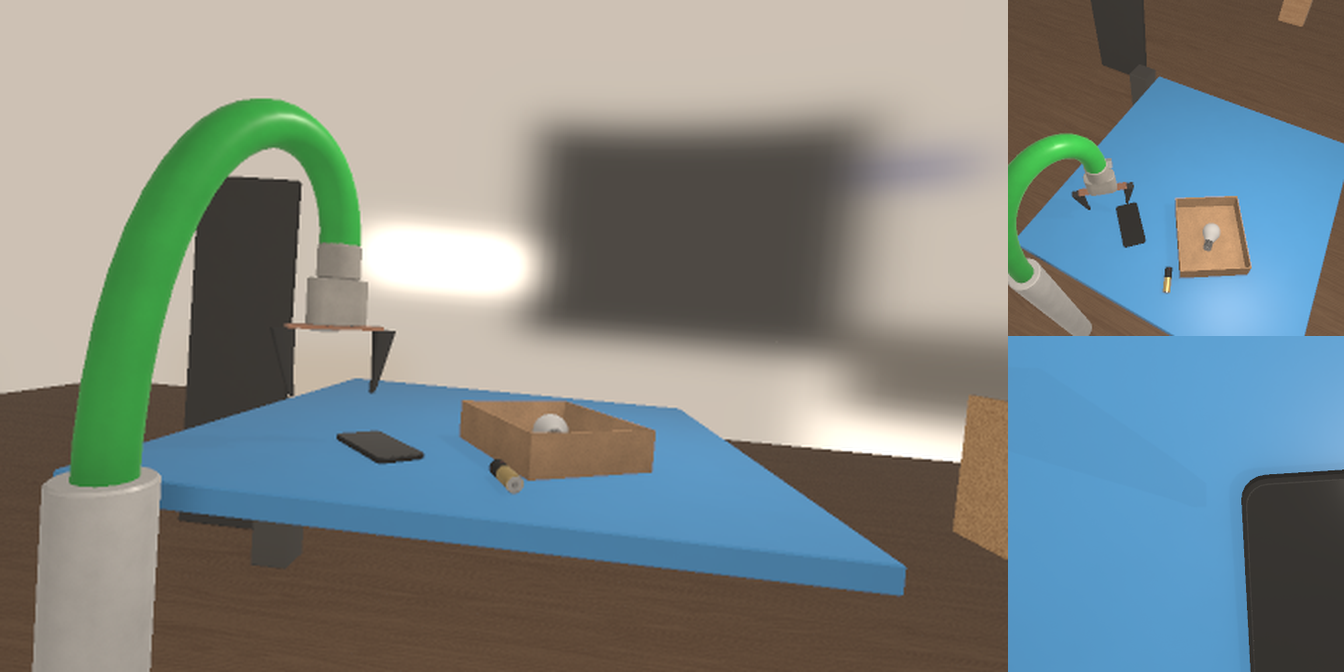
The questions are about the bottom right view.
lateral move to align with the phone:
Right: 0.05 m
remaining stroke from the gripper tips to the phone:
0.06 m
